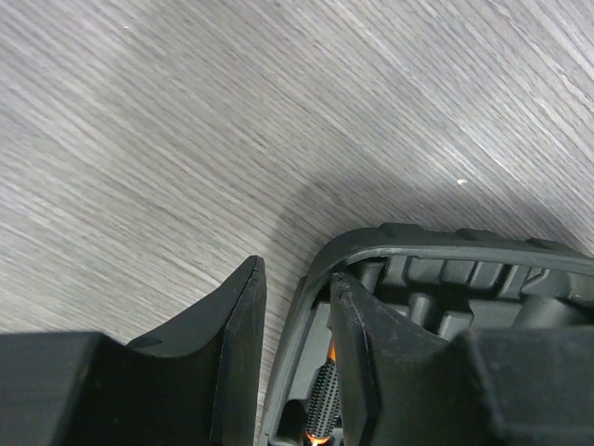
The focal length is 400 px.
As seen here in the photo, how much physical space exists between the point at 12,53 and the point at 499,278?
20.0 centimetres

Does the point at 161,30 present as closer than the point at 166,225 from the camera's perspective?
Yes

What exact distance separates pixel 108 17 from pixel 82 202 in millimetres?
67

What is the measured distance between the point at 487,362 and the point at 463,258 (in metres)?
0.124

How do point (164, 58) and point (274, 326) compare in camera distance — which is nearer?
point (164, 58)

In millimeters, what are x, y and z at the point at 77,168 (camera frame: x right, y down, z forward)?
(-81, -20, 149)

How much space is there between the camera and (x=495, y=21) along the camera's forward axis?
0.139 metres

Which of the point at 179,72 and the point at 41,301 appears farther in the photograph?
the point at 41,301

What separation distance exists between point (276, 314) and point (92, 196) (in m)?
0.090

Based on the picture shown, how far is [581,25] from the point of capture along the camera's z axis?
14.1 cm

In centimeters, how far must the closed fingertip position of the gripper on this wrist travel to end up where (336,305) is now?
4.1

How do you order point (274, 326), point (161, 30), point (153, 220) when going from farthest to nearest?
point (274, 326) → point (153, 220) → point (161, 30)

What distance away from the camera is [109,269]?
0.546 ft

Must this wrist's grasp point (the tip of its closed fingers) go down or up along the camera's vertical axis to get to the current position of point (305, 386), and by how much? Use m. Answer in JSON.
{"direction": "down", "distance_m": 0.052}

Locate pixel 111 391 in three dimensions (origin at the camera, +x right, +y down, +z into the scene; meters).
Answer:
(-0.017, 0.015, 0.036)

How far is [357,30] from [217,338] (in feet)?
0.371

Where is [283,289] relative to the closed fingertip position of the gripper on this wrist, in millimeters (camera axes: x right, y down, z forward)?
(-6, 10, 27)

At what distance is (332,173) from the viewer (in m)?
0.157

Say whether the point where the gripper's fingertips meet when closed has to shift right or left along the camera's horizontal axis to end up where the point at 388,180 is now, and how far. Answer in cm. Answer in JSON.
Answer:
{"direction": "right", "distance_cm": 3.6}

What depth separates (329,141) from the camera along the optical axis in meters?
0.152

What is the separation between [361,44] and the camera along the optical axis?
0.456 feet

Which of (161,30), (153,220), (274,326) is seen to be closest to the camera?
(161,30)

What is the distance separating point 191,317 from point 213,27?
9.7 centimetres

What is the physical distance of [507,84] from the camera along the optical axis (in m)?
0.148

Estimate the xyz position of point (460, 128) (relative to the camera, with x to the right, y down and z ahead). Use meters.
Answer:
(0.063, -0.036, 0.153)

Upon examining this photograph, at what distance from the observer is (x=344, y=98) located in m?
0.146

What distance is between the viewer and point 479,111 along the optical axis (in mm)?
151
